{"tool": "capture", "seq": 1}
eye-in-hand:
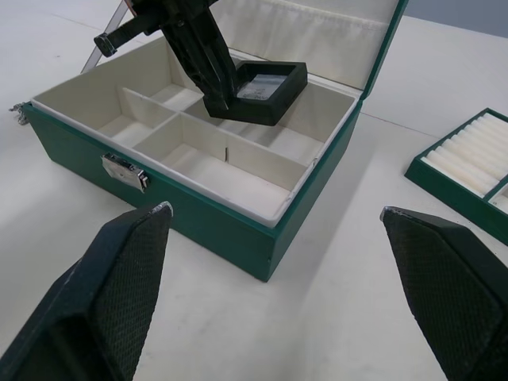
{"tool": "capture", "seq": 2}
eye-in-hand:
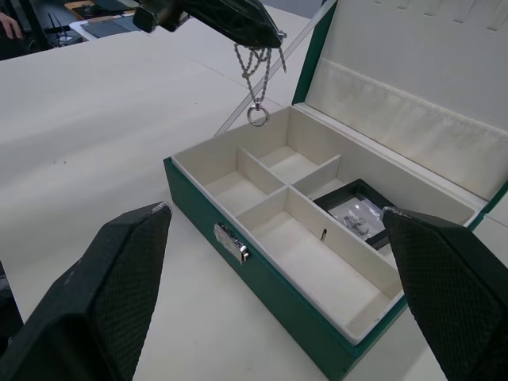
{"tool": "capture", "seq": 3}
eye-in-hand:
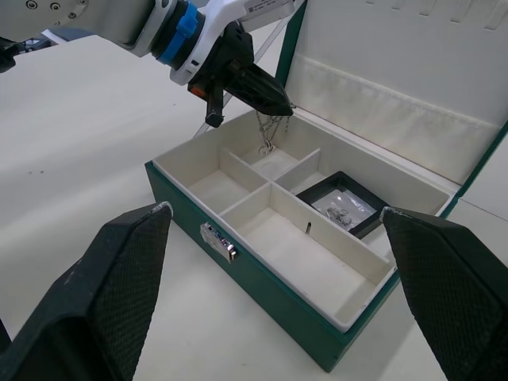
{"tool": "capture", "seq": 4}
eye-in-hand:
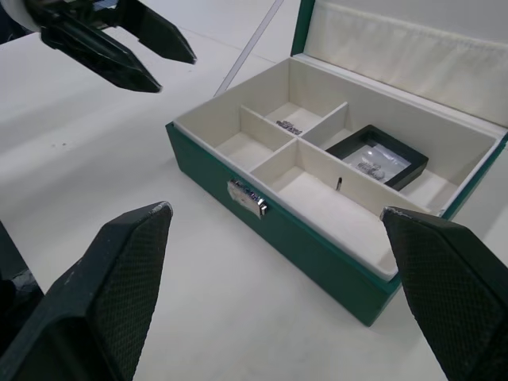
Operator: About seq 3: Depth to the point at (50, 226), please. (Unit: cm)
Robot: 30.9 centimetres
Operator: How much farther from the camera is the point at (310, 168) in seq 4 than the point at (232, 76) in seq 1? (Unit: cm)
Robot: 5.0 centimetres
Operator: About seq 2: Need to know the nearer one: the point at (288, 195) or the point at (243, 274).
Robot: the point at (243, 274)
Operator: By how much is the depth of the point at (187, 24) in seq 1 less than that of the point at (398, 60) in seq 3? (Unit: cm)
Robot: 7.9 centimetres
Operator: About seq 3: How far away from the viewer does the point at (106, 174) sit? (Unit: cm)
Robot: 36.5 centimetres
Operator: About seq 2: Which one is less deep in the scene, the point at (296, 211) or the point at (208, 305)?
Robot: the point at (208, 305)
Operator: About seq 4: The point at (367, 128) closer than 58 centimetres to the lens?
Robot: yep
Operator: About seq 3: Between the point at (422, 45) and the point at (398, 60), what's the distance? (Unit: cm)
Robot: 2.2 centimetres
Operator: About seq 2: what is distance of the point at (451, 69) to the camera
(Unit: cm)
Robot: 26.3 centimetres
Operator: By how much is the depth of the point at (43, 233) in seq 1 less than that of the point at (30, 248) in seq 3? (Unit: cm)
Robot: 6.5 centimetres
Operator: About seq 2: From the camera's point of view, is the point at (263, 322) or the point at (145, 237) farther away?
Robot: the point at (263, 322)
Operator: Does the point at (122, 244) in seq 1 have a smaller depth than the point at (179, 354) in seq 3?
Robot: yep
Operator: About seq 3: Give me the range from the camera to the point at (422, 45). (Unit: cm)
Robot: 26.9 centimetres
